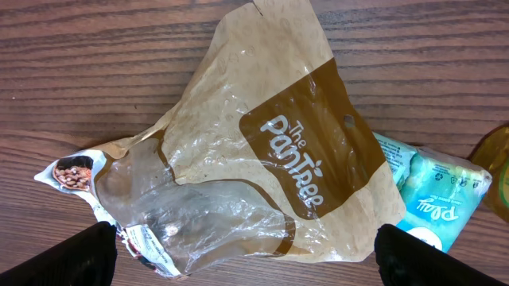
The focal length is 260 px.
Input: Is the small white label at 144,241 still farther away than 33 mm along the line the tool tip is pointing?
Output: yes
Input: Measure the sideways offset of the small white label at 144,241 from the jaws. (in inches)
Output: The lateral move that lines the hand up with the small white label at 144,241 is 3.1 in left.
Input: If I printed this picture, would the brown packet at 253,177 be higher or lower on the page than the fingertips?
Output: In the picture, the brown packet at 253,177 appears higher than the fingertips.
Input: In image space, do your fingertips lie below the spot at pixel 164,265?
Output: No.
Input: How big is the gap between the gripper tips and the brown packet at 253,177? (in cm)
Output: The gap between the jaw tips and the brown packet at 253,177 is about 4.7 cm.
